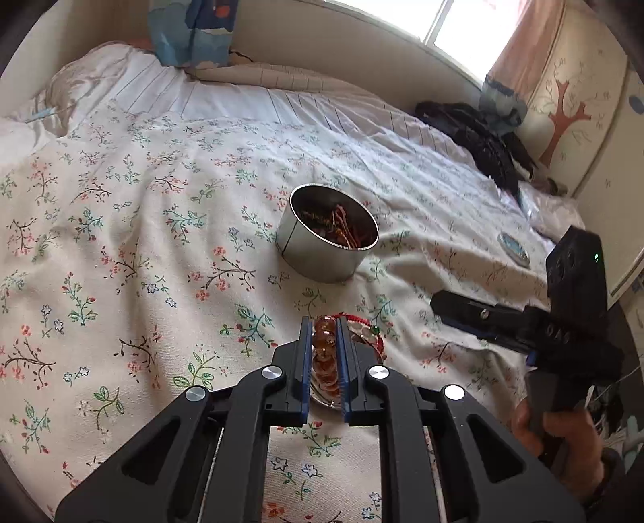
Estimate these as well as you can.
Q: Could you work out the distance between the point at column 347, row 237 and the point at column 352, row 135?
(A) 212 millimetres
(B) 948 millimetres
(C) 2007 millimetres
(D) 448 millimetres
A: D
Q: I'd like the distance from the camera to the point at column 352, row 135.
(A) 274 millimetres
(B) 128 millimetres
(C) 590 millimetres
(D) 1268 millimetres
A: C
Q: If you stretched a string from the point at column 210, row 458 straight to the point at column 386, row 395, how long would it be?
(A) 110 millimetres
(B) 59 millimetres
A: B
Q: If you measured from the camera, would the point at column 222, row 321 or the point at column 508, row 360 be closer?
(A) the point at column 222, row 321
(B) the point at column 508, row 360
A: A
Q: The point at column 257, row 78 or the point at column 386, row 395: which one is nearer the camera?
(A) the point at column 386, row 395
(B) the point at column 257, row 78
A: A
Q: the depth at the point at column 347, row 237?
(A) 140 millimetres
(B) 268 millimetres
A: B
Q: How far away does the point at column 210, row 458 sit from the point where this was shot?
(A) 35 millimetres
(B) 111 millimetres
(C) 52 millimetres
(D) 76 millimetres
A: C
